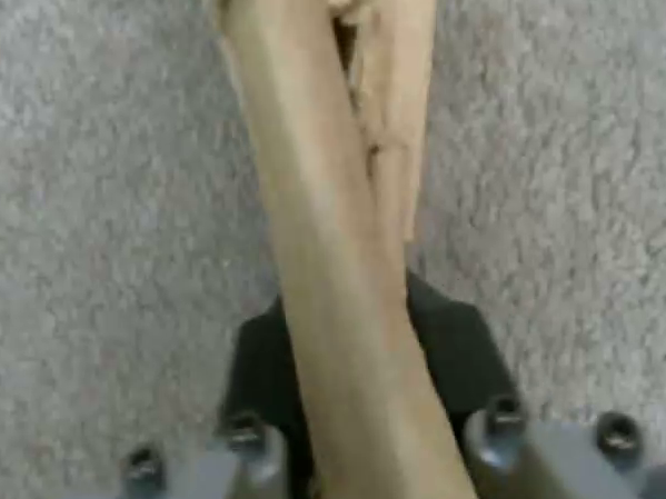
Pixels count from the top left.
> For my depth test, please say which of the spot at (x=504, y=127) and the spot at (x=59, y=370) is the farther object.
A. the spot at (x=59, y=370)
B. the spot at (x=504, y=127)
B
> Tell me how far into the scene the spot at (x=548, y=30) sits, measured from the camera.
A. 155 millimeters
B. 41 millimeters
C. 21 millimeters
D. 80 millimeters
A
> How far away from the viewer does the spot at (x=447, y=45) sit?
A. 150 millimeters
B. 223 millimeters
A
> Distance between the spot at (x=170, y=108) and the spot at (x=447, y=45) please
A. 21 millimeters
B. 74 millimeters
C. 39 millimeters
B
> Is the spot at (x=660, y=67) farther from the camera than the spot at (x=170, y=108), or is it the other way around?
A. the spot at (x=660, y=67)
B. the spot at (x=170, y=108)
A
> What's the distance from my viewpoint to the spot at (x=455, y=220)?
A. 642 millimeters
B. 141 millimeters
C. 301 millimeters
B
> Tell me how far it is between the spot at (x=504, y=127) and the spot at (x=455, y=220).
A. 14 millimeters
B. 8 millimeters
C. 25 millimeters
D. 4 millimeters
C
